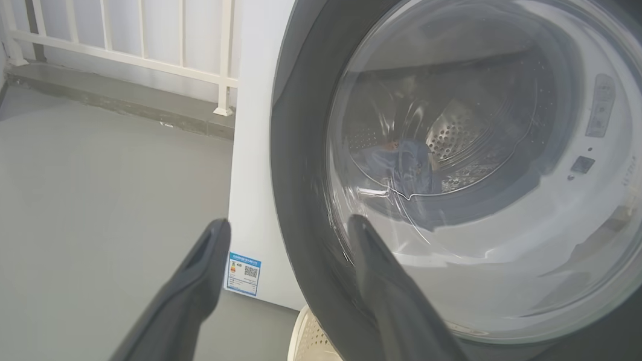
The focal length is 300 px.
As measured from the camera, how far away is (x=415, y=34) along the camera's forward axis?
1.168ft

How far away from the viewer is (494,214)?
468mm

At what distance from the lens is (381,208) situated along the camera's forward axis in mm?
466

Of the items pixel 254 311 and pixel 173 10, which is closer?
pixel 254 311

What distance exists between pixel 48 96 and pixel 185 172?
0.861 m

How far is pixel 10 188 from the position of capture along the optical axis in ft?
2.371

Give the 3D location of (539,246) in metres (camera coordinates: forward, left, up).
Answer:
(0.452, -0.319, -0.097)

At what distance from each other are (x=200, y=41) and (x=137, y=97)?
0.360 m

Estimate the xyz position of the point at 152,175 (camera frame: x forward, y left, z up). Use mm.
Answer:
(908, 541, 15)

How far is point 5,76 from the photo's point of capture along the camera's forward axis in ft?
3.369

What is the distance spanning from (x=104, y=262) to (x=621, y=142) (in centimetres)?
92.1

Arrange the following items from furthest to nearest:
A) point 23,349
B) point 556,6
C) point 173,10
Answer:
1. point 173,10
2. point 23,349
3. point 556,6

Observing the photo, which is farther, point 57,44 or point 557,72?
point 57,44

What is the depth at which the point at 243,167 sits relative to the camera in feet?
1.516

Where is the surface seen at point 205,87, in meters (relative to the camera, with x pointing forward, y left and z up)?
(1.173, 0.478, 0.382)

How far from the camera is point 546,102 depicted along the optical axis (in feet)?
1.243

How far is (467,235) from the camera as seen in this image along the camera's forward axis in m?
0.482

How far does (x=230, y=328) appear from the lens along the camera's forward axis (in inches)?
22.16

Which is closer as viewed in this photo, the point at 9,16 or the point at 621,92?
the point at 621,92

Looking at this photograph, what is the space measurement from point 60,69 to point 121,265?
115.2 centimetres

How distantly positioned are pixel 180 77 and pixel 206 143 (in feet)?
0.975

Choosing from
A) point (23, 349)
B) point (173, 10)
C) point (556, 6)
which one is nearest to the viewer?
point (556, 6)

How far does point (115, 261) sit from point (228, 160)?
1.747ft
